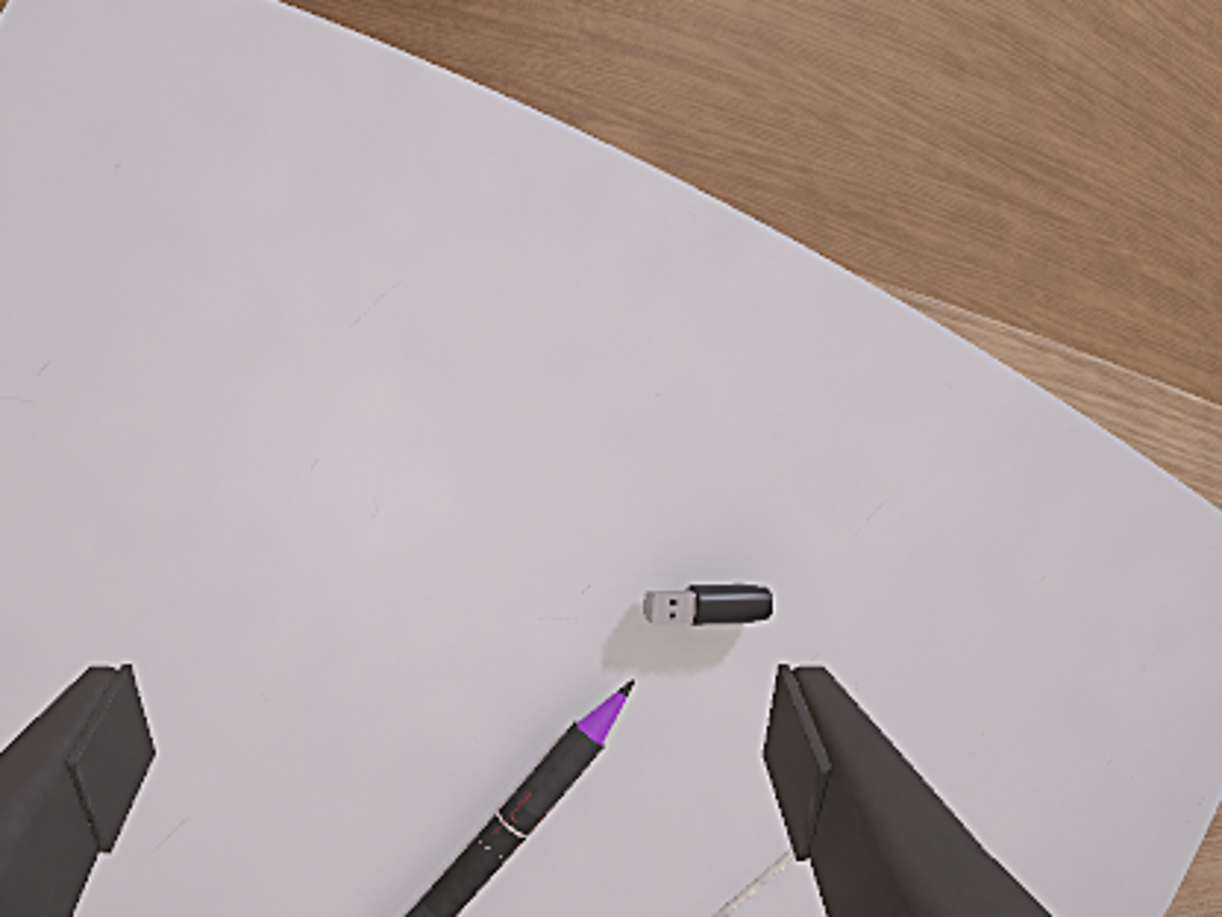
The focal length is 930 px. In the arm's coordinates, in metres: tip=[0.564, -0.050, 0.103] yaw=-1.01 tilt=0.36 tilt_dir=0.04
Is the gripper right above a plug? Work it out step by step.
Plug: pixel (709, 603)
Spot straight below the gripper: (399, 566)
Gap right in the image ≈ 0.079 m
Gap up in the image ≈ -0.012 m
Image right, in the arm's axes = (cos(yaw), sin(yaw)) = (cos(-1.01), sin(-1.01)) = (0.532, -0.847)
Image up, in the arm's axes = (-sin(yaw), cos(yaw)) = (0.847, 0.532)
Move = gap right × image right + gap up × image up = 0.079 × (0.532, -0.847) + (-0.012) × (0.847, 0.532) = (0.032, -0.073) m
Target = tip + move = (0.564, -0.050) + (0.032, -0.073) = (0.596, -0.123) m
Distance to move = √(0.032² + (-0.073)²) = 0.080 m
Lined up (within 0.02 m)? 0.080 ≥ 0.02, so no
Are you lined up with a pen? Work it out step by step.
Pen: pixel (462, 877)
Spot straight below the gripper: (399, 566)
Gap right in the image ≈ 0.013 m
Gap up in the image ≈ -0.085 m
Image right, in the arm's axes = (cos(yaw), sin(yaw)) = (cos(-1.01), sin(-1.01)) = (0.532, -0.847)
Image up, in the arm's axes = (-sin(yaw), cos(yaw)) = (0.847, 0.532)
Move = gap right × image right + gap up × image up = 0.013 × (0.532, -0.847) + (-0.085) × (0.847, 0.532) = (-0.065, -0.056) m
Target = tip + move = (0.564, -0.050) + (-0.065, -0.056) = (0.499, -0.106) m
Distance to move = √((-0.065)² + (-0.056)²) = 0.086 m
Lined up (within 0.02 m)? 0.086 ≥ 0.02, so no
